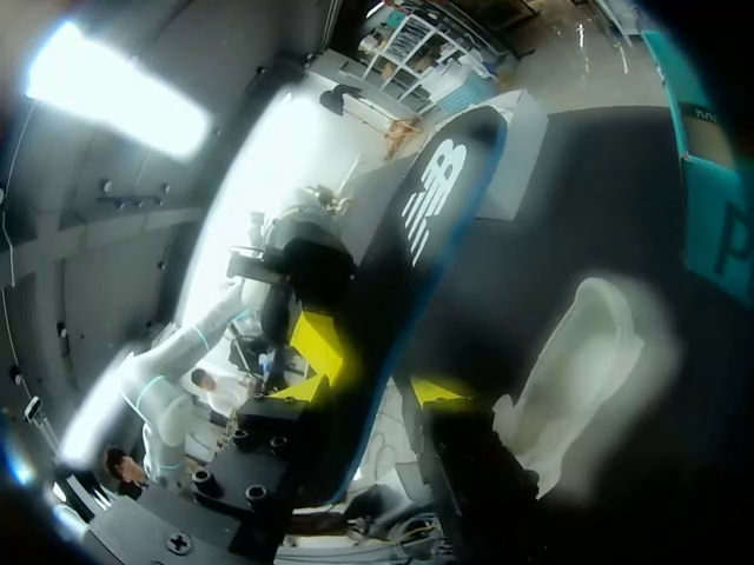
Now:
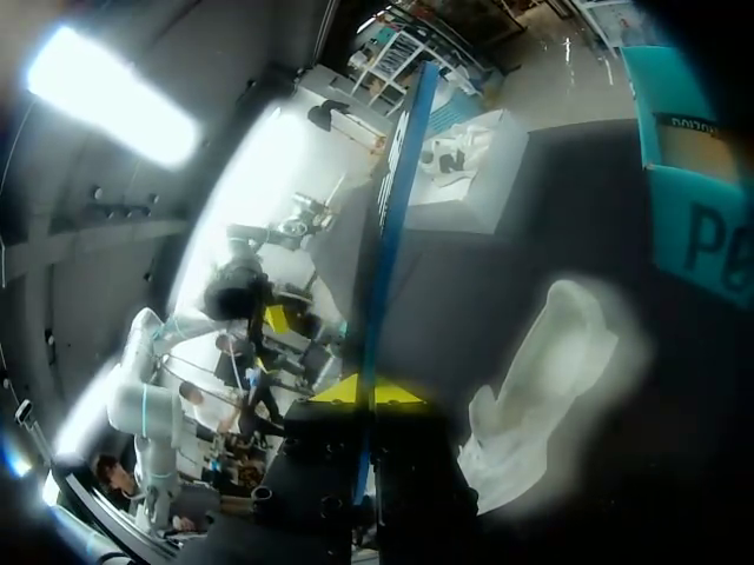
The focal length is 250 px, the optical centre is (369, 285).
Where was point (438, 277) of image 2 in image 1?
[456, 265]
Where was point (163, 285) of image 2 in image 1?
[176, 273]
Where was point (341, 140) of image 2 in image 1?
[354, 124]
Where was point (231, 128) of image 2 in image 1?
[242, 116]
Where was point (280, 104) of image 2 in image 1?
[291, 89]
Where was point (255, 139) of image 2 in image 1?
[266, 125]
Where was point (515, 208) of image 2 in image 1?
[537, 195]
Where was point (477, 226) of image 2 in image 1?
[497, 212]
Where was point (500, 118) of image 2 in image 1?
[518, 99]
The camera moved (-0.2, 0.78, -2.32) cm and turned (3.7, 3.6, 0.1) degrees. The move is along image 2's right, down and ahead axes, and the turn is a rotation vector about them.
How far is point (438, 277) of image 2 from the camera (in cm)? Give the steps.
In image 1: (456, 265)
Lens distortion: small
Corrected for the turn = (456, 265) rotated by (-3.7, -3.6, -0.1) degrees = (438, 281)
Shift in y = 281 - 277 = 4 px, too small to triangulate
Estimated depth ≈ 52.5 cm
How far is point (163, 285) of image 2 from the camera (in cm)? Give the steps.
In image 1: (176, 273)
Lens distortion: too large to triangulate
Estimated depth ≈ 336.8 cm
